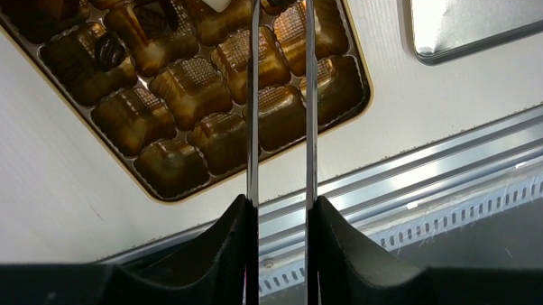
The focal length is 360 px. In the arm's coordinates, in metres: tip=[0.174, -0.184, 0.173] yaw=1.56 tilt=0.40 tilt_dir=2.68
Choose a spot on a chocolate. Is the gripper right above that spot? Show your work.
Chocolate: at (109, 50)
Where the gripper would land: (246, 87)
Gap right in the image ~ -0.092 m
Gap up in the image ~ 0.037 m
Image right, in the arm's axes = (cos(yaw), sin(yaw)) = (cos(1.56), sin(1.56)) = (0.011, 1.000)
Image up, in the arm's axes = (-sin(yaw), cos(yaw)) = (-1.000, 0.011)
Move = gap right * image right + gap up * image up = -0.092 * (0.011, 1.000) + 0.037 * (-1.000, 0.011) = (-0.038, -0.092) m
Target = tip + move = (0.174, -0.184) + (-0.038, -0.092) = (0.136, -0.276) m
Length of the move = sqrt((-0.038)**2 + (-0.092)**2) = 0.100 m
Lined up (within 0.02 m)? 0.100 >= 0.02, so no
